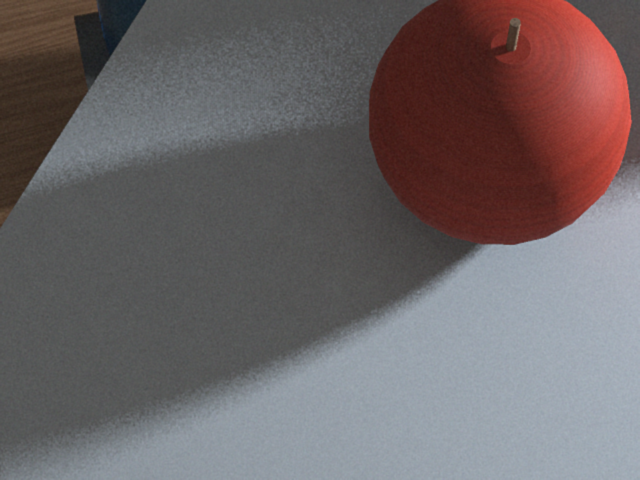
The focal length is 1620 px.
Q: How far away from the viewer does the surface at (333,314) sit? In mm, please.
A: about 422 millimetres
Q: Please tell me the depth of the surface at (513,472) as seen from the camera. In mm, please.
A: about 402 millimetres
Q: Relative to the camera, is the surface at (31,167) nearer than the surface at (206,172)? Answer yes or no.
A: no
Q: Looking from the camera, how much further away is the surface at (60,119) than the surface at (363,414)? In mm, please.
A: about 794 millimetres
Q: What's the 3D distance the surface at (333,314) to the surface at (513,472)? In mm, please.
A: about 62 millimetres
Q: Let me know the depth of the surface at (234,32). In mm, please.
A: about 463 millimetres
